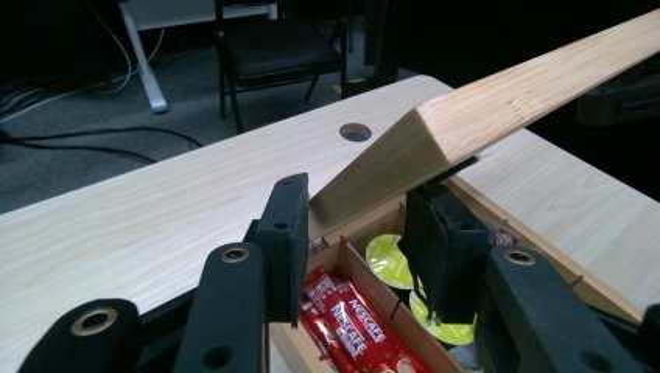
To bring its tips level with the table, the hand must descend 217 millimeters.
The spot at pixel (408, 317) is 69 millimeters above the table.
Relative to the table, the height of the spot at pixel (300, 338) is 73 millimeters.
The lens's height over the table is 302 millimeters.
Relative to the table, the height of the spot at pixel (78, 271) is 0 millimeters.
